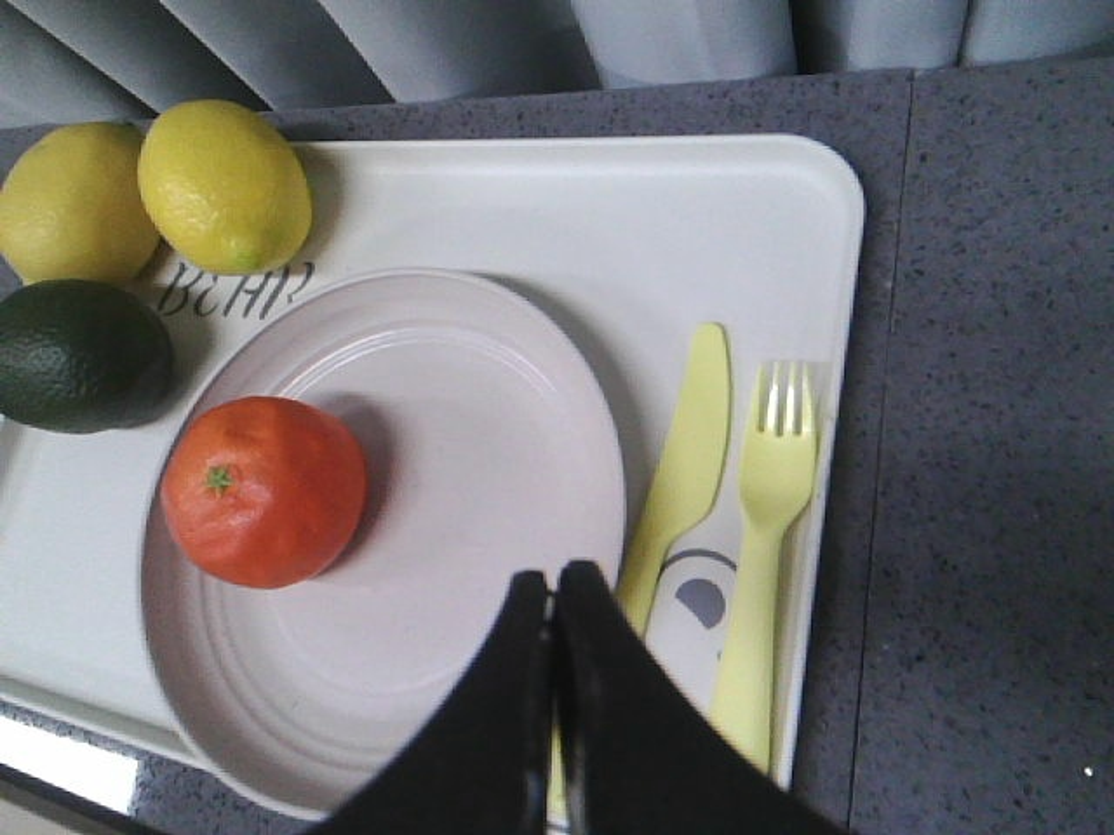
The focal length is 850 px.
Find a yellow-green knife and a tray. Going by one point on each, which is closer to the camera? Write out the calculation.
Yellow-green knife: pixel (690, 468), depth: about 29.7 cm
Tray: pixel (644, 239), depth: about 33.4 cm
Depths: 29.7 < 33.4
Answer: yellow-green knife
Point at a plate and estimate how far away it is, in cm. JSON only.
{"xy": [296, 686], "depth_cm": 32.4}
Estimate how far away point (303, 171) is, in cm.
37.0
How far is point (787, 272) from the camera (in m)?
0.309
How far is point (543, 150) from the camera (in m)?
0.354
